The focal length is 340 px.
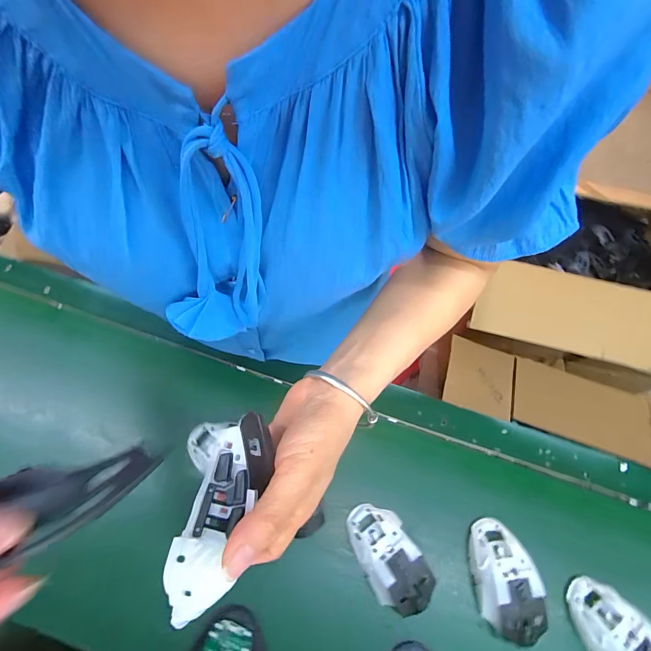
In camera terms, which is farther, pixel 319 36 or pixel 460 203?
pixel 460 203

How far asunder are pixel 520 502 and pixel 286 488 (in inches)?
16.58

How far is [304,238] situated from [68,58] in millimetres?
122

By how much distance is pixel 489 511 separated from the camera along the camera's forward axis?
448 millimetres

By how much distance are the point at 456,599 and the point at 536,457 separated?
8.20 inches

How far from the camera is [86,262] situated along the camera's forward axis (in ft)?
0.657

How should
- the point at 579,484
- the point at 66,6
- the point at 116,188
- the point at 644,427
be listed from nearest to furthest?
the point at 66,6
the point at 116,188
the point at 579,484
the point at 644,427

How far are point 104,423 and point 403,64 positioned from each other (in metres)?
0.532

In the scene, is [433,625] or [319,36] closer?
[319,36]

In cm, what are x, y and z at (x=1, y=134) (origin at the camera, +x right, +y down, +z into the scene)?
(-13.9, -8.2, 14.5)

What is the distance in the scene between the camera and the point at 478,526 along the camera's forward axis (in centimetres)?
41.2

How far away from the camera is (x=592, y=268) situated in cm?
83.1

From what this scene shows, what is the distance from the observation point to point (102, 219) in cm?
17.6

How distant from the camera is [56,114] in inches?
5.59

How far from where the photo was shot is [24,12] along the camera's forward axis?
0.121 m

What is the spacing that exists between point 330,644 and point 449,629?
0.431 feet

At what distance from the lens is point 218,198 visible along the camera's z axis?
0.183 metres

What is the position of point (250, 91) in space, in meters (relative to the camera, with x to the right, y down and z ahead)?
(-0.031, -0.098, 0.140)

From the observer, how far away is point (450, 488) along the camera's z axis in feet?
1.517

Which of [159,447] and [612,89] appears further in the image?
[159,447]

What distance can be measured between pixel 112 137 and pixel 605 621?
60.8cm

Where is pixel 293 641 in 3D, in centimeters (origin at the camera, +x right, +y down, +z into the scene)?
(-3.4, 33.6, 35.9)

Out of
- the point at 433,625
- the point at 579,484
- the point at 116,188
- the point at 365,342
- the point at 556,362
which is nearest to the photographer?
the point at 116,188
